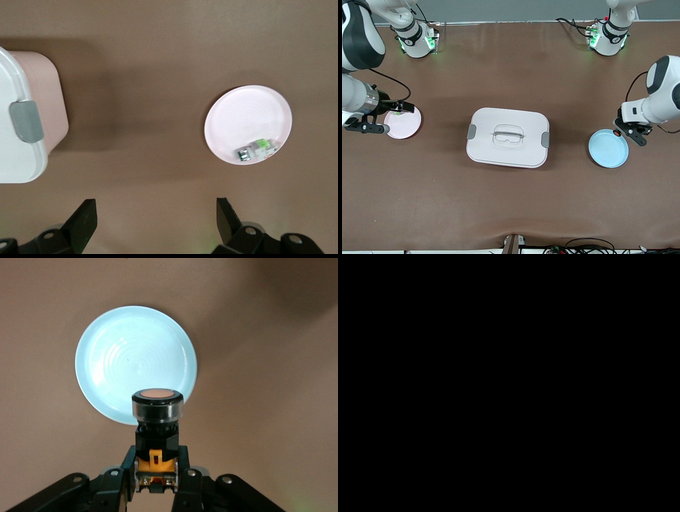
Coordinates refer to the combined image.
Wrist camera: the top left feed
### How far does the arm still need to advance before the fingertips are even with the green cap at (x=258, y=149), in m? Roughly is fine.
0.27 m

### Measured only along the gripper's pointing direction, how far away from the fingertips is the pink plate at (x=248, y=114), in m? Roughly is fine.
0.29 m

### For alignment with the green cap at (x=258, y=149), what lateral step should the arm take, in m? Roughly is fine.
0.20 m right

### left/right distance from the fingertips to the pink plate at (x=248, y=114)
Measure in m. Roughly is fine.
0.18 m right

